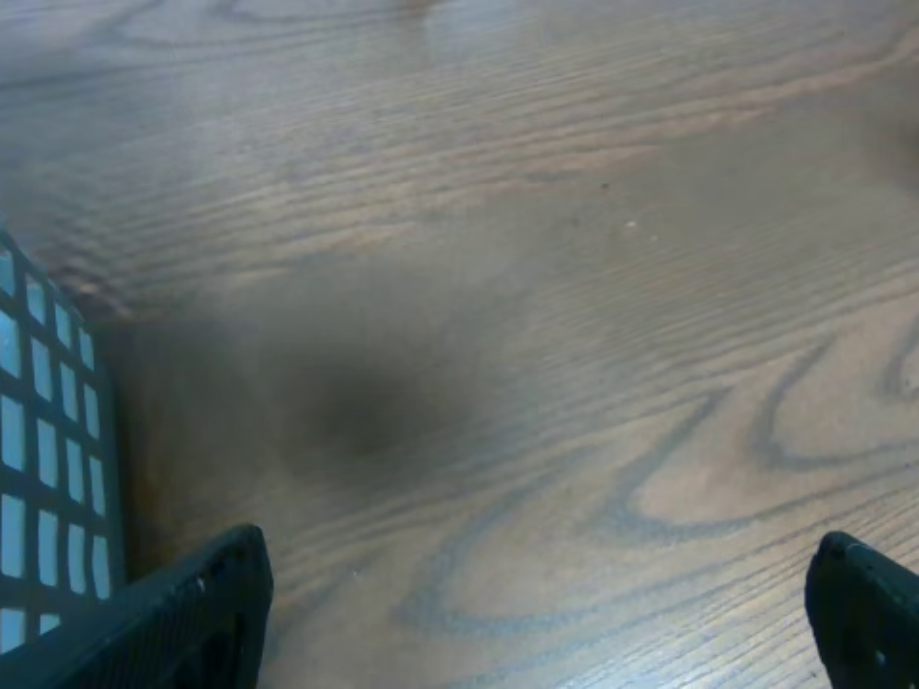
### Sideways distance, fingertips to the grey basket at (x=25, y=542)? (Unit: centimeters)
left by 16.9 centimeters

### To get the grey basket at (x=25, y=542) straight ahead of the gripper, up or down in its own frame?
down

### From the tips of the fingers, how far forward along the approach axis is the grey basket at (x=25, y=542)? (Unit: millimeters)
roughly 82 millimeters

